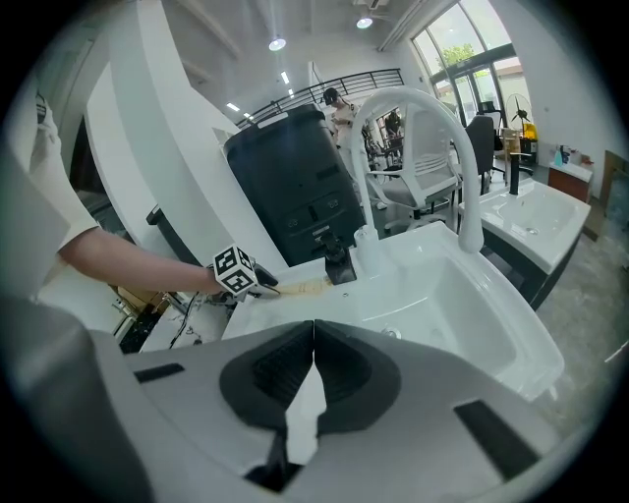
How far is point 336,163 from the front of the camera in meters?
0.67

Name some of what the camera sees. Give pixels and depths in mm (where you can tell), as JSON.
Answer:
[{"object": "tall white faucet", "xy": [472, 201]}, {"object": "pack", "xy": [301, 286], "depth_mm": 429}]

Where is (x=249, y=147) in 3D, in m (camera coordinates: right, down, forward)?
(-0.282, -0.437, 0.535)

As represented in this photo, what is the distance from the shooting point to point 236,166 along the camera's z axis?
0.56 meters

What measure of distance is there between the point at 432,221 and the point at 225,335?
1.45 meters

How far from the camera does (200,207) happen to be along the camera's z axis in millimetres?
386

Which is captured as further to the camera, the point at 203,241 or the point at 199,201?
the point at 203,241

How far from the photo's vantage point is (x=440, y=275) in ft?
1.08

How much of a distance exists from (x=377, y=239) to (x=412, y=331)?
274 mm

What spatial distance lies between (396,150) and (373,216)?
2.925 ft

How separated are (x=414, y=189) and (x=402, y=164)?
0.484 ft

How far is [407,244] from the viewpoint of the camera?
0.39 m

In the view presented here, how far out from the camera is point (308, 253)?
32.88 inches

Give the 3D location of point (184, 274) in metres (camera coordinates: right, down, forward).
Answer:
(-0.269, 0.052, 0.246)

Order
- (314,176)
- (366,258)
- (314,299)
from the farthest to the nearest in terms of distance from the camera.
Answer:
(314,176) → (314,299) → (366,258)

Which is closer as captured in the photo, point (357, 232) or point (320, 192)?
point (357, 232)

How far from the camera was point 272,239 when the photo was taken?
0.76 meters

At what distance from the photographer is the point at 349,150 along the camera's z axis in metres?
1.54
